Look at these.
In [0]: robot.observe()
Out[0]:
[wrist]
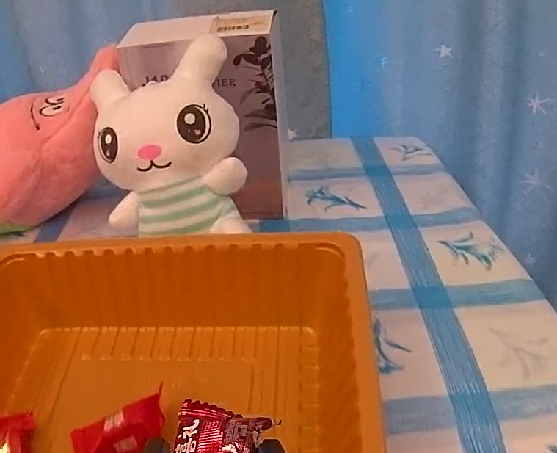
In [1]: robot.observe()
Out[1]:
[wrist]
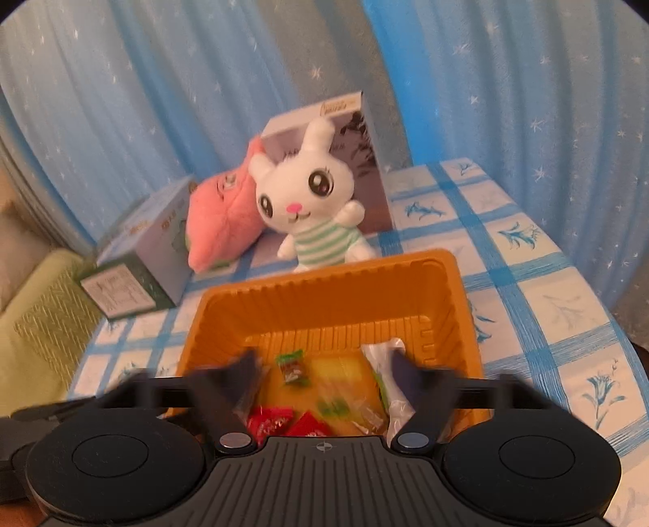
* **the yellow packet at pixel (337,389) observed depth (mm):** 274
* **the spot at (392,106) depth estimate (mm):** 473
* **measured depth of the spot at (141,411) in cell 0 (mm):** 295
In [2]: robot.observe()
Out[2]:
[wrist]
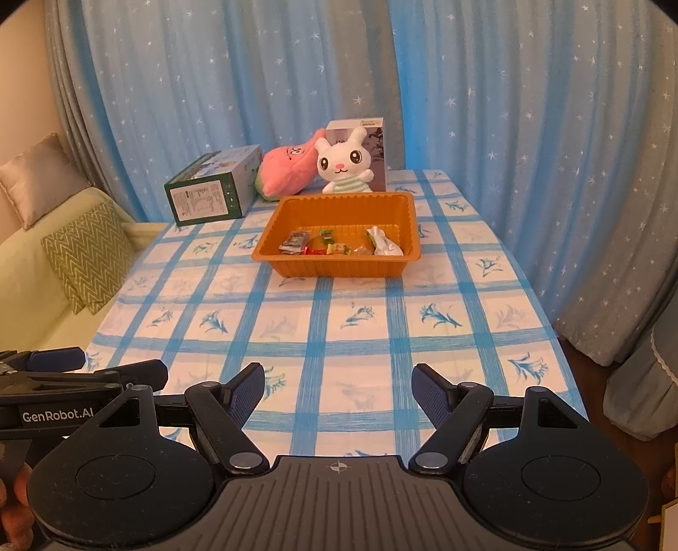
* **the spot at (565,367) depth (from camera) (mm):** 343
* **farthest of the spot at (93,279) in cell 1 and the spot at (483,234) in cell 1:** spot at (93,279) in cell 1
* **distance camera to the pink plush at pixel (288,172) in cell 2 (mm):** 735
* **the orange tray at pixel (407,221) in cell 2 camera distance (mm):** 558
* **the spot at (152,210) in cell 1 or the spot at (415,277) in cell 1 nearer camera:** spot at (415,277) in cell 1
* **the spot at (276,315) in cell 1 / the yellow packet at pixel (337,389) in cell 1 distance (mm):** 107
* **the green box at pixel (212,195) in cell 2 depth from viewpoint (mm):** 712
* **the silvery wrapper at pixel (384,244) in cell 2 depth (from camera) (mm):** 546
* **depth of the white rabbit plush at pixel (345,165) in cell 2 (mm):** 645
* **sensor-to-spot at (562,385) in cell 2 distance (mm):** 326
